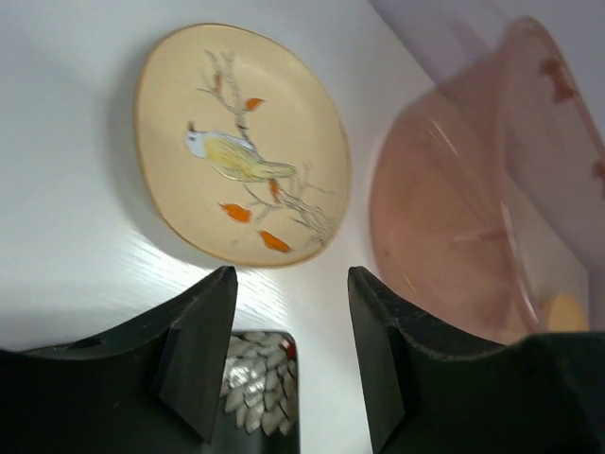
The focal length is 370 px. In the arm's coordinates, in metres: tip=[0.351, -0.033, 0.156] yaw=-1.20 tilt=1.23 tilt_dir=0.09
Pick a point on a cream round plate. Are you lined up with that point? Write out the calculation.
Cream round plate: at (242, 146)
Spot straight below the gripper: (174, 294)
Offset right in the image ≈ 0.046 m
Offset up in the image ≈ 0.124 m
Image right, in the arm's axes = (cos(yaw), sin(yaw)) = (cos(-1.20), sin(-1.20)) = (0.362, -0.932)
Image up, in the arm's axes = (-sin(yaw), cos(yaw)) = (0.932, 0.362)
Move = offset right · image right + offset up · image up = 0.046 · (0.362, -0.932) + 0.124 · (0.932, 0.362) = (0.132, 0.002) m
New position = tip + move = (0.351, -0.033) + (0.132, 0.002) = (0.483, -0.031) m
Length of the move = √(0.132² + 0.002²) = 0.132 m
Lined up (within 0.02 m)? 0.132 ≥ 0.02, so no
